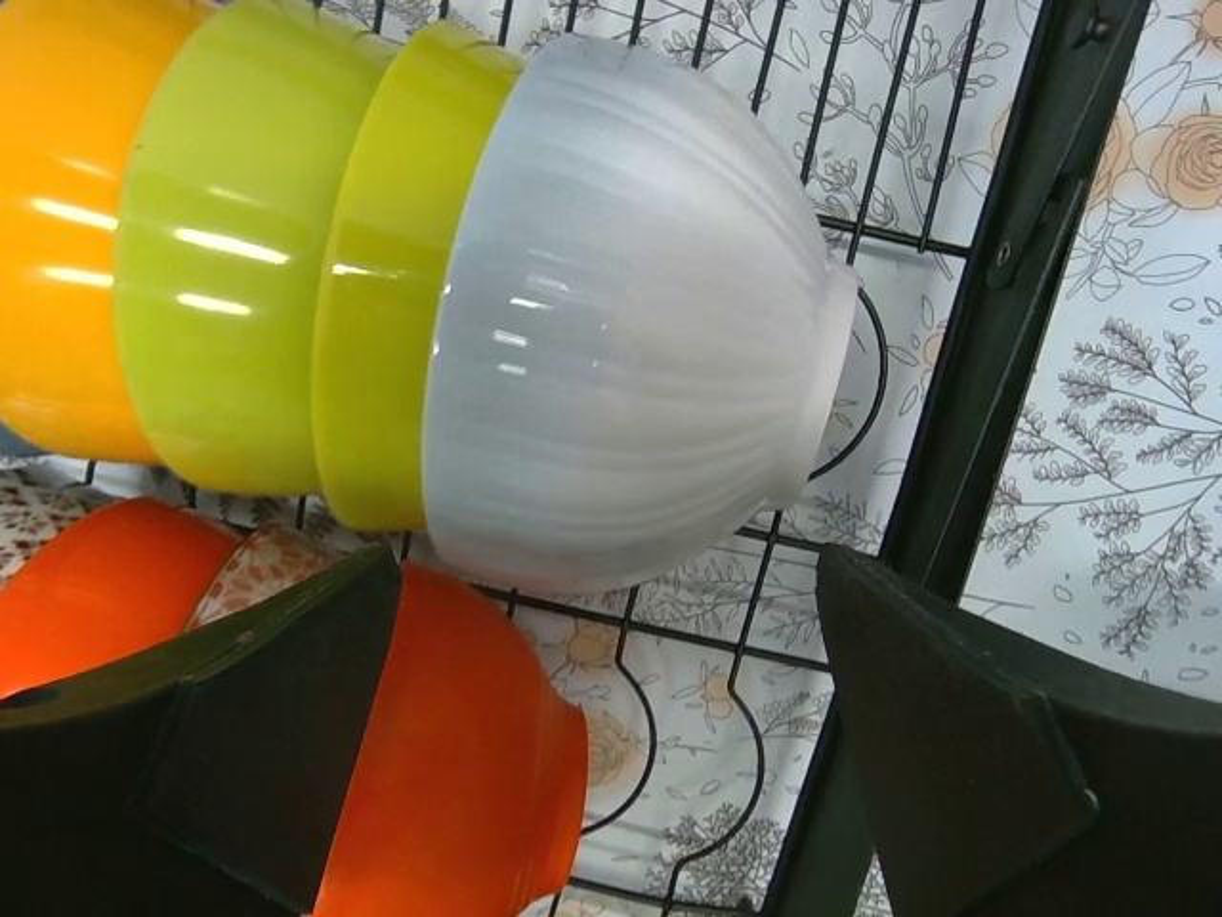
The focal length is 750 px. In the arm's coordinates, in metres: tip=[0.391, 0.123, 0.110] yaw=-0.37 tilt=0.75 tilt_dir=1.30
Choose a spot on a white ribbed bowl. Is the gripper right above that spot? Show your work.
White ribbed bowl: pixel (646, 316)
Spot straight below the gripper: (604, 563)
Error right in the image ~ 0.010 m
Error up in the image ~ 0.047 m
Image right, in the arm's axes = (cos(yaw), sin(yaw)) = (cos(-0.37), sin(-0.37)) = (0.932, -0.362)
Image up, in the arm's axes = (-sin(yaw), cos(yaw)) = (0.362, 0.932)
Move = error right * image right + error up * image up = 0.010 * (0.932, -0.362) + 0.047 * (0.362, 0.932) = (0.026, 0.040) m
Target = tip + move = (0.391, 0.123) + (0.026, 0.040) = (0.417, 0.163) m
Length of the move = sqrt(0.026**2 + 0.040**2) = 0.048 m
Lined up (within 0.02 m)? 0.048 >= 0.02, so no
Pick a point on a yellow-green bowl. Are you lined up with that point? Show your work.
Yellow-green bowl: pixel (252, 119)
Spot straight below the gripper: (604, 563)
Error right in the image ~ -0.058 m
Error up in the image ~ 0.080 m
Image right, in the arm's axes = (cos(yaw), sin(yaw)) = (cos(-0.37), sin(-0.37)) = (0.932, -0.362)
Image up, in the arm's axes = (-sin(yaw), cos(yaw)) = (0.362, 0.932)
Move = error right * image right + error up * image up = -0.058 * (0.932, -0.362) + 0.080 * (0.362, 0.932) = (-0.025, 0.096) m
Target = tip + move = (0.391, 0.123) + (-0.025, 0.096) = (0.366, 0.219) m
Length of the move = sqrt((-0.025)**2 + 0.096**2) = 0.099 m
Lined up (within 0.02 m)? 0.099 >= 0.02, so no
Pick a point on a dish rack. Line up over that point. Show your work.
Dish rack: pixel (783, 849)
Spot straight below the gripper: (604, 563)
Error right in the image ~ 0.050 m
Error up in the image ~ -0.112 m
Image right, in the arm's axes = (cos(yaw), sin(yaw)) = (cos(-0.37), sin(-0.37)) = (0.932, -0.362)
Image up, in the arm's axes = (-sin(yaw), cos(yaw)) = (0.362, 0.932)
Move = error right * image right + error up * image up = 0.050 * (0.932, -0.362) + (-0.112) * (0.362, 0.932) = (0.006, -0.122) m
Target = tip + move = (0.391, 0.123) + (0.006, -0.122) = (0.397, 0.001) m
Length of the move = sqrt(0.006**2 + (-0.122)**2) = 0.122 m
Lined up to begin with (within 0.02 m)? 0.122 >= 0.02, so no
